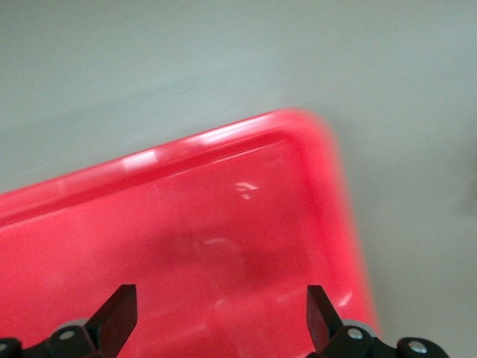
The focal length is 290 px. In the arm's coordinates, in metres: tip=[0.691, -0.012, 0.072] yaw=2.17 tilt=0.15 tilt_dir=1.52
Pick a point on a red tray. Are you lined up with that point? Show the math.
Red tray: pixel (222, 219)
Spot straight below the gripper: (217, 241)
Error right in the image ≈ 0.005 m
Error up in the image ≈ 0.017 m
Image right, in the arm's axes = (cos(yaw), sin(yaw)) = (cos(2.17), sin(2.17)) = (-0.564, 0.826)
Image up, in the arm's axes = (-sin(yaw), cos(yaw)) = (-0.826, -0.564)
Move = error right × image right + error up × image up = 0.005 × (-0.564, 0.826) + 0.017 × (-0.826, -0.564) = (-0.017, -0.005) m
Goal = tip + move = (0.691, -0.012) + (-0.017, -0.005) = (0.674, -0.017) m
Distance to move = √((-0.017)² + (-0.005)²) = 0.018 m
Lined up (within 0.02 m)? 0.018 < 0.02, so yes
